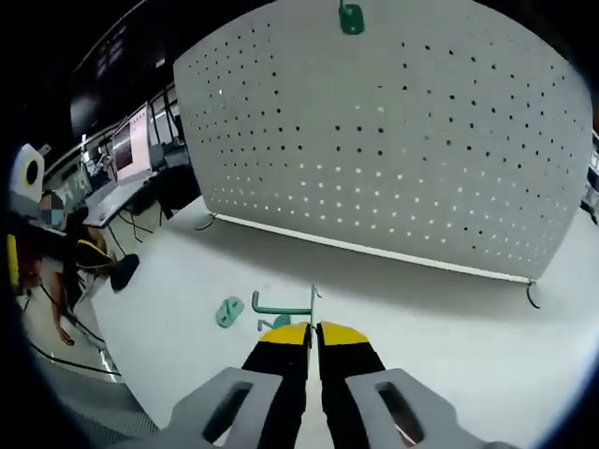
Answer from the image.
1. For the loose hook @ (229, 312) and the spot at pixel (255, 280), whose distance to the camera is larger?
the spot at pixel (255, 280)
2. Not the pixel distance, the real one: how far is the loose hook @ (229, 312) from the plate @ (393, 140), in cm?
about 28.3 centimeters
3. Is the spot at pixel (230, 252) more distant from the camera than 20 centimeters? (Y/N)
Y
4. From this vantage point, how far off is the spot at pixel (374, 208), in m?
about 0.250 meters
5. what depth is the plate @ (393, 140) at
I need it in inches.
about 7.4 inches
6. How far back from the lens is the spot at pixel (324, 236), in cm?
about 31.8 centimeters
